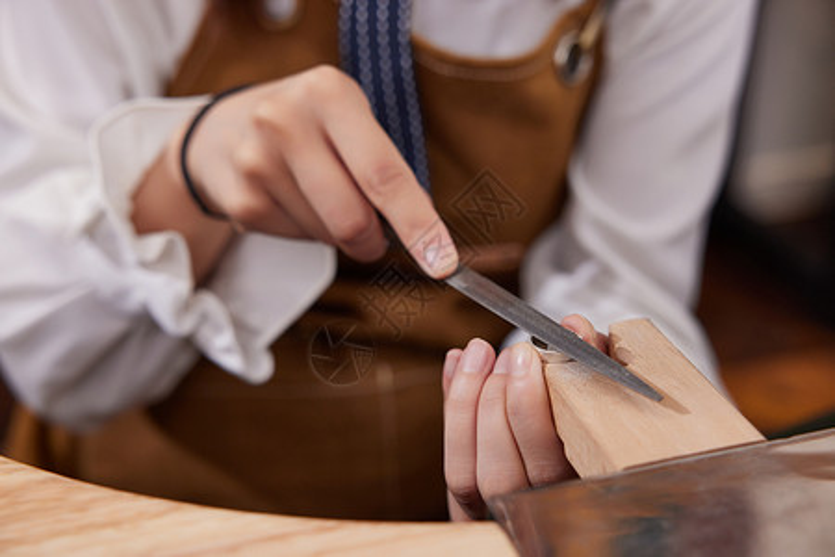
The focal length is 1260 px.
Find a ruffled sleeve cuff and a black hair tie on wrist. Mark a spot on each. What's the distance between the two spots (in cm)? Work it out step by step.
Ruffled sleeve cuff: at (166, 266), depth ≈ 61.1 cm
Black hair tie on wrist: at (186, 147), depth ≈ 57.8 cm
Offset across the image ≈ 5.7 cm
Depth offset = 61.1 - 57.8 = 3.3 cm
Distance = √(offset across the image² + depth offset²) = √(5.7² + 3.3²) = 6.6 cm
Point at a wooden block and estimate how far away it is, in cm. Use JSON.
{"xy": [633, 416], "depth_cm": 41.8}
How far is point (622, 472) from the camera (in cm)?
39.9
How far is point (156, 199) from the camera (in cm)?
60.4
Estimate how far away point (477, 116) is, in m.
0.661
